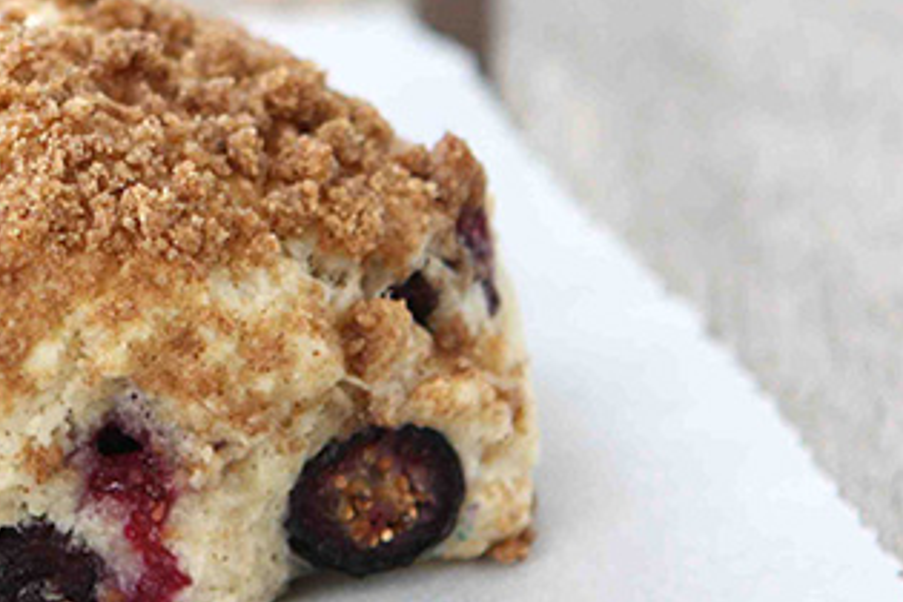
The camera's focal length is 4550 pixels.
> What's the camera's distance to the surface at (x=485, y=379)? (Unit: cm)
40.1
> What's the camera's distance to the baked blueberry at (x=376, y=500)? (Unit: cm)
39.9
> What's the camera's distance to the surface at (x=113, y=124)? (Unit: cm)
39.9
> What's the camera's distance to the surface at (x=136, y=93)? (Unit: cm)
40.7
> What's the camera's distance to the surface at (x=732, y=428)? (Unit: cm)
42.8
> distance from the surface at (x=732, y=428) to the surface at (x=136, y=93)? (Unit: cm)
6.8
